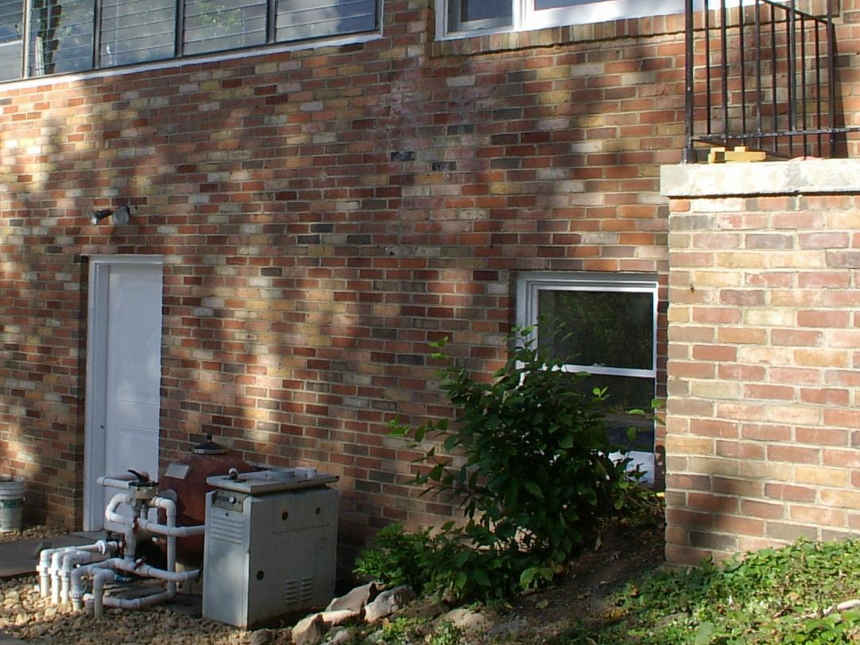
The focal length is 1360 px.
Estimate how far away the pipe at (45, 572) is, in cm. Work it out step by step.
Edges: (46, 548), (42, 597)
Real size: about 29.5 cm
Size in pixels = sqrt((46 - 42)^2 + (597 - 548)^2) = 49 px
Depth = focal length * real size / size in pixels = 1360 * 29.5 / 49 = 818.8 cm
